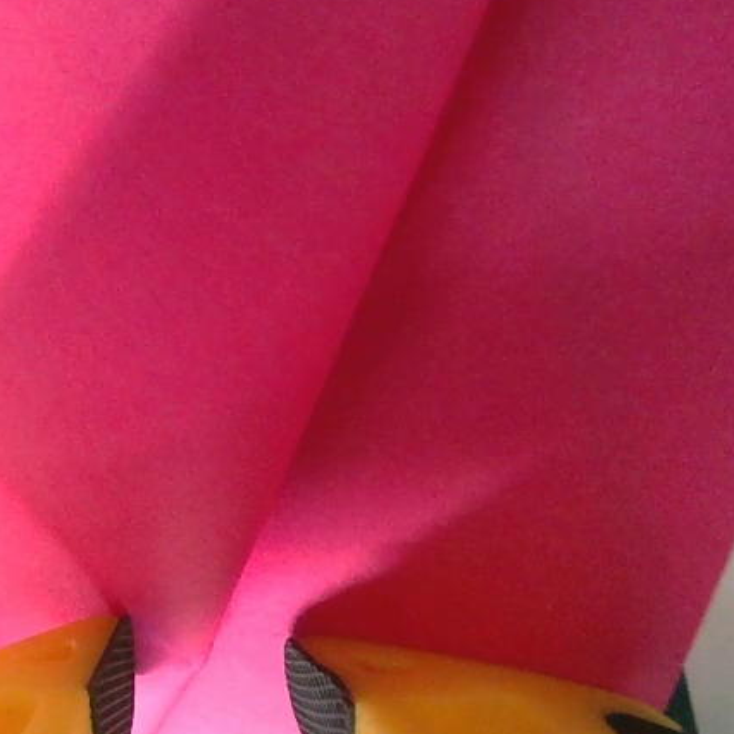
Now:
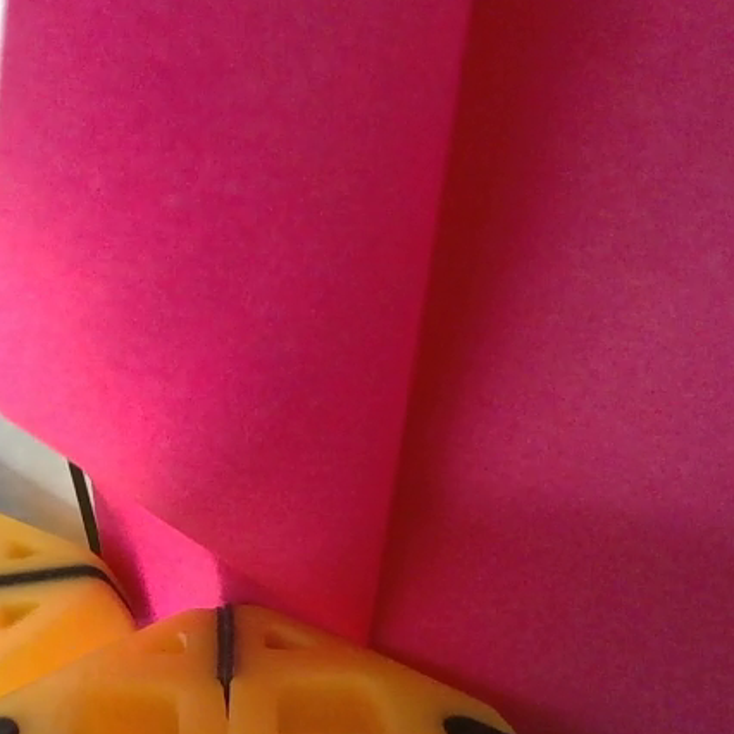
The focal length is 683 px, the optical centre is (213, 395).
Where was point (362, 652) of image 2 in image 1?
on the gripper
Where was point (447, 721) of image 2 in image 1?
on the gripper
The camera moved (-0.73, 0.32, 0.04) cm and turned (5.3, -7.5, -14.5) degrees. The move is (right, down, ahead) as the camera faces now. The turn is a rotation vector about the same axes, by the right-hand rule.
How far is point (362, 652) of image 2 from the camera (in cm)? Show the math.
Match in image 1: it moves with the camera, so can't triangulate
Depth by eye ≈ 7.6 cm
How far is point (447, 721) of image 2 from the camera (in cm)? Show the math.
Match in image 1: it moves with the camera, so can't triangulate
Depth by eye ≈ 6.2 cm
